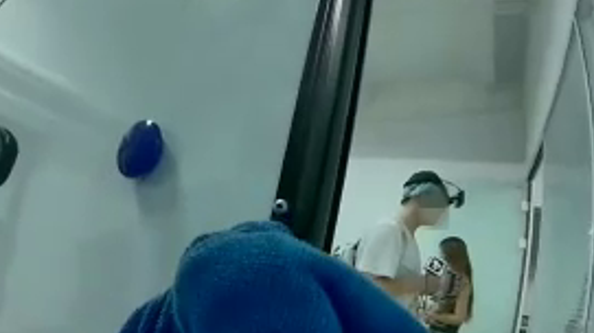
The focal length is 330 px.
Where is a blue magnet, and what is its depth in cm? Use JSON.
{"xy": [141, 150], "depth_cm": 14.3}
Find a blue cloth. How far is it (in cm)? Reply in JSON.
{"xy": [277, 320], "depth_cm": 8.0}
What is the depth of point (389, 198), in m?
2.745
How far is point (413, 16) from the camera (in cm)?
202.1
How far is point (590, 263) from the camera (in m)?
0.814
